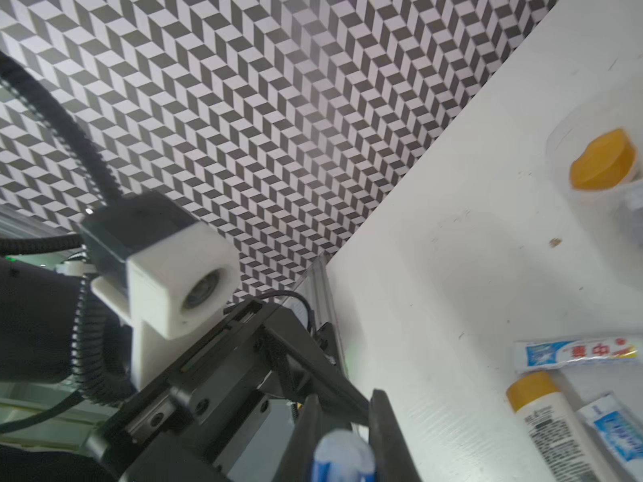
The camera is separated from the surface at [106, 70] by 455 mm.
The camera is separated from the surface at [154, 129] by 507 mm.
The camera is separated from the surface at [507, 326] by 268 mm.
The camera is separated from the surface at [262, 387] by 167 mm.
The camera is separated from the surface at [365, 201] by 640 mm.
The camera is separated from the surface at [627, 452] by 168 mm.
